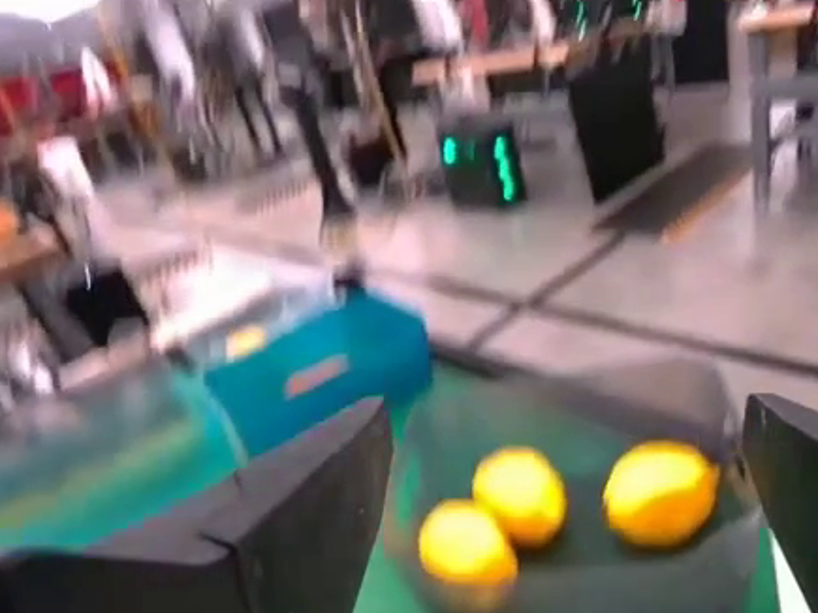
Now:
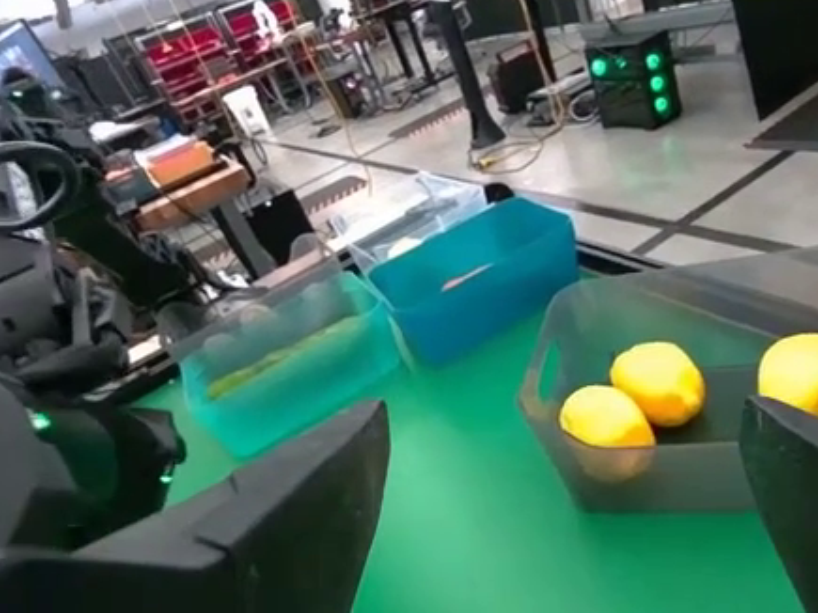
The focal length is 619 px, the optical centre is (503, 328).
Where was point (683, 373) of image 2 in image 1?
[546, 487]
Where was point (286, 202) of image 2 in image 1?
[110, 276]
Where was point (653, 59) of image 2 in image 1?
[500, 148]
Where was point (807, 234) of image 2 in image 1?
[641, 313]
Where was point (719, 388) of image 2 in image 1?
[578, 498]
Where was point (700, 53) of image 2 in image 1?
[543, 145]
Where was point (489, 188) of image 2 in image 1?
[340, 283]
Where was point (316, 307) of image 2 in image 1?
[138, 410]
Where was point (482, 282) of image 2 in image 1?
[333, 386]
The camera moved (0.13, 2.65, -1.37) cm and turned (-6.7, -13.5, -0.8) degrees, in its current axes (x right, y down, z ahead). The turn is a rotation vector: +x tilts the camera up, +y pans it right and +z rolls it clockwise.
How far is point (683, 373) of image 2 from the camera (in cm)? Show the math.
In image 1: (546, 487)
Lens distortion: small
Without the rotation = (546, 487) rotated by (6.7, 13.5, 0.8) degrees = (693, 418)
Disparity in y = 418 − 373 = 45 px
Pixels from centre = 418 − 328 = 90 px
Depth = (focal length × move down − pixels from centre × move ahead) / disparity = (619 × 2.65 − 90 × (-1.37)) / 45 = (1640.35 − (-123.3)) / 45 = 1763.65 / 45 = 39.2 cm
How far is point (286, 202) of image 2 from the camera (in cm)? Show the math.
In image 1: (110, 276)
Lens distortion: small
Without the rotation = (110, 276) rotated by (6.7, 13.5, 0.8) degrees = (288, 207)
Disparity in y = 207 − 202 = 5 px, too small to triangulate
Depth by eye ≈ 284.9 cm
